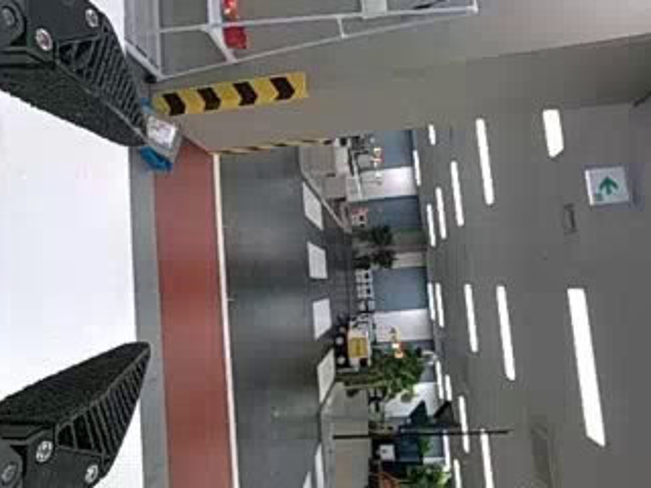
<question>the camera and the point at (291, 332) more than 7 feet apart?
(A) No (B) Yes</question>
<answer>B</answer>
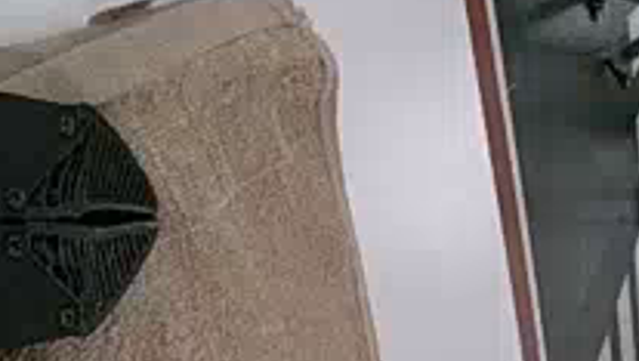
<question>the camera and the point at (563, 263) more than 6.5 feet apart?
(A) Yes (B) No</question>
<answer>A</answer>
